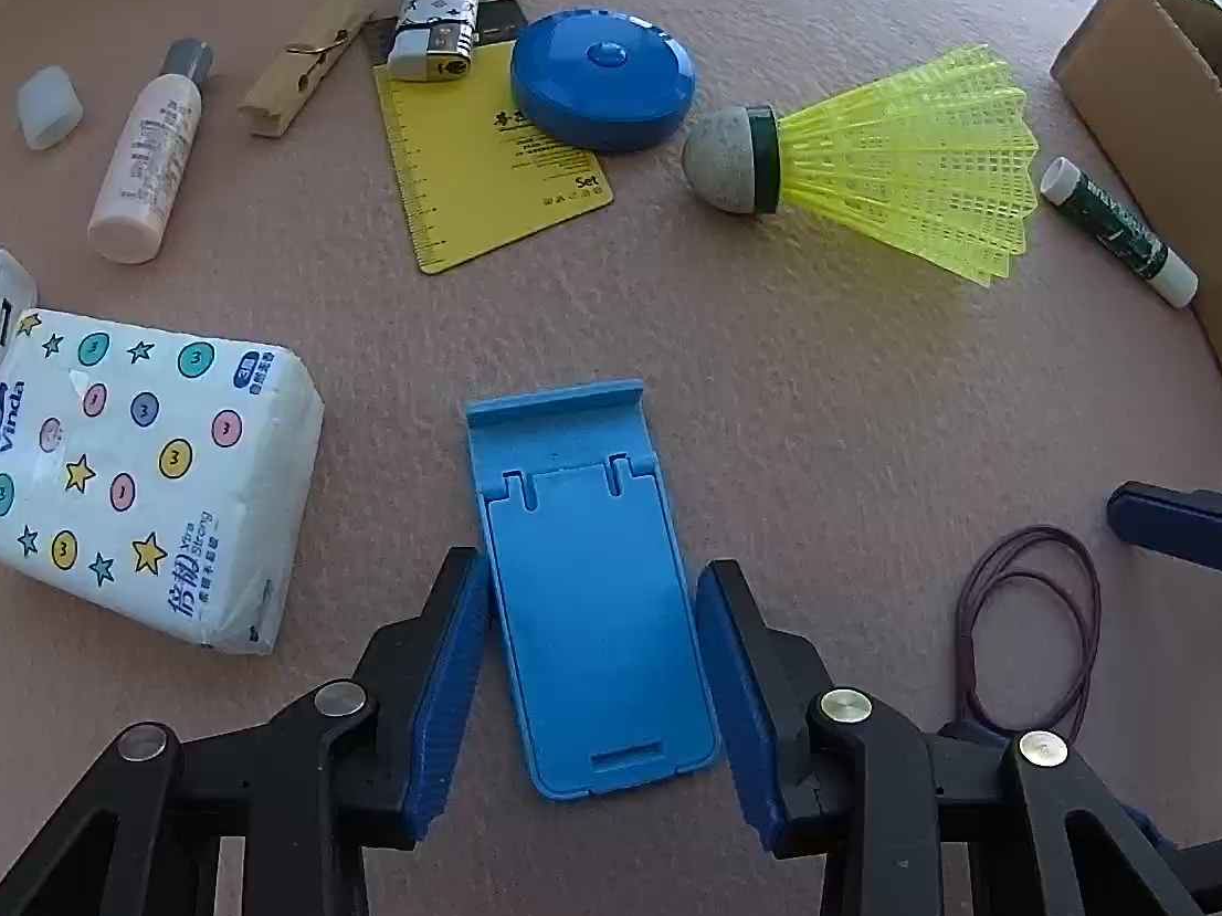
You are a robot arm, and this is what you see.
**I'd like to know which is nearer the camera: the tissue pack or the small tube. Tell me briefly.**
The tissue pack is closer.

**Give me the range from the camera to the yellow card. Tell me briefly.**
I'd say 16.3 cm.

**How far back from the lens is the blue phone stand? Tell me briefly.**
12.2 cm.

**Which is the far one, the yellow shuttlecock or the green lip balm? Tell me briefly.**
The more distant is the green lip balm.

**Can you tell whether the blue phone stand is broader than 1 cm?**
Yep

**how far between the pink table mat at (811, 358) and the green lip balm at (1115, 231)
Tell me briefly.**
Somewhere around 13.3 cm.

